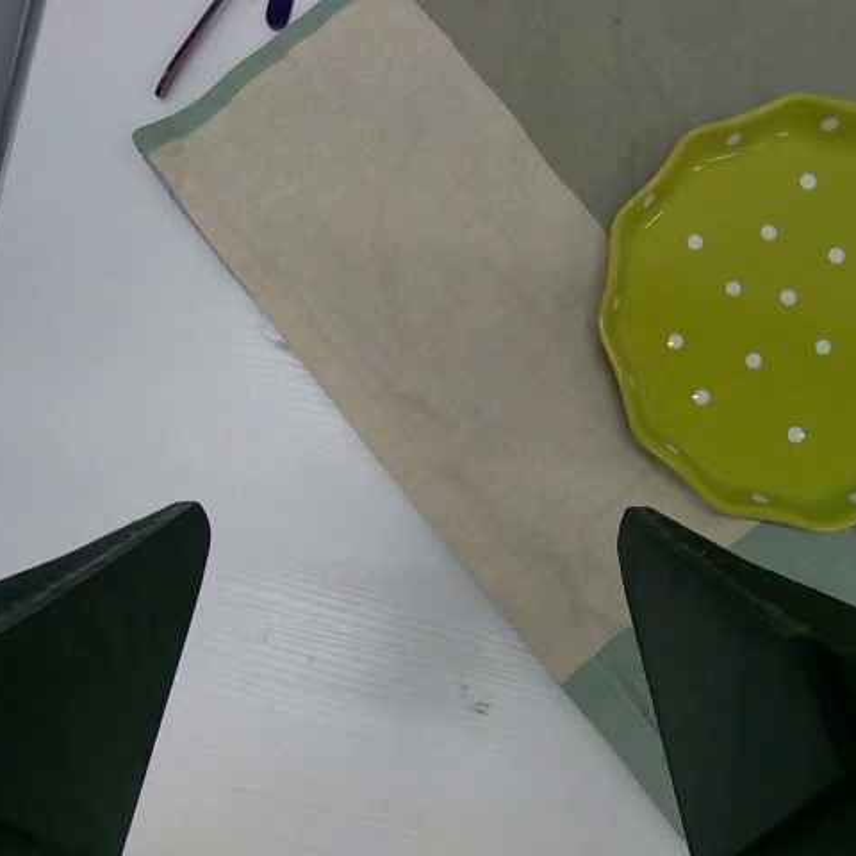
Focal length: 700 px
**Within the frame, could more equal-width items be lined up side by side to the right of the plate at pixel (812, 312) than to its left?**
no

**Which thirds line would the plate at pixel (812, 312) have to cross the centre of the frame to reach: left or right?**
left

